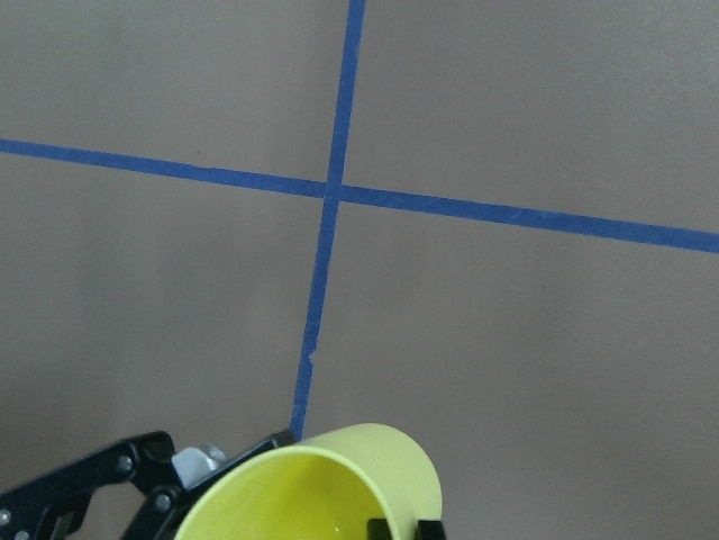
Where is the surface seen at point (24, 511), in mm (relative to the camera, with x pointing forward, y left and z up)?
(196, 128, -92)

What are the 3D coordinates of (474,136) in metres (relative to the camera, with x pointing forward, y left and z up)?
(0.294, -0.065, 0.075)

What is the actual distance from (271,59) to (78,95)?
15.5 cm

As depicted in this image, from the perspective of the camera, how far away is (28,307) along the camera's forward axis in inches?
15.65

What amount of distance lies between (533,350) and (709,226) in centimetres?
10.8

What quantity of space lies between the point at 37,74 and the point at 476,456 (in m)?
0.41

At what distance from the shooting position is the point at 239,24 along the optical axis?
334 mm

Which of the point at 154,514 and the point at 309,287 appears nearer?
the point at 154,514

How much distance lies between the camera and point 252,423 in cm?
34.4

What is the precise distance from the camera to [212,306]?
1.146 ft

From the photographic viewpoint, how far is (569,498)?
287 mm

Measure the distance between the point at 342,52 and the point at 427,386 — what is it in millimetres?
208

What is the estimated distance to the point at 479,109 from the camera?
293 millimetres

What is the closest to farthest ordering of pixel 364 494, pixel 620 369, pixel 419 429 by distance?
1. pixel 364 494
2. pixel 620 369
3. pixel 419 429

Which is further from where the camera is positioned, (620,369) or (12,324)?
(12,324)

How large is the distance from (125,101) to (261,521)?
293 mm

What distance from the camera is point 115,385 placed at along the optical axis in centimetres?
37.6

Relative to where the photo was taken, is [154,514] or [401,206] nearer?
[154,514]

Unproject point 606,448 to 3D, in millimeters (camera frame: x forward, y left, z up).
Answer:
(280, -133, -98)

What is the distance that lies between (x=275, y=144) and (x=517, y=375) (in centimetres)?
20.3

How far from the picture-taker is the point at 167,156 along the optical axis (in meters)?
0.35

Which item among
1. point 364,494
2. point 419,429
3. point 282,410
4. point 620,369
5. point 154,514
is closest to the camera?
point 154,514

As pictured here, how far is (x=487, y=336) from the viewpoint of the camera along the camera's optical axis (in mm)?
297
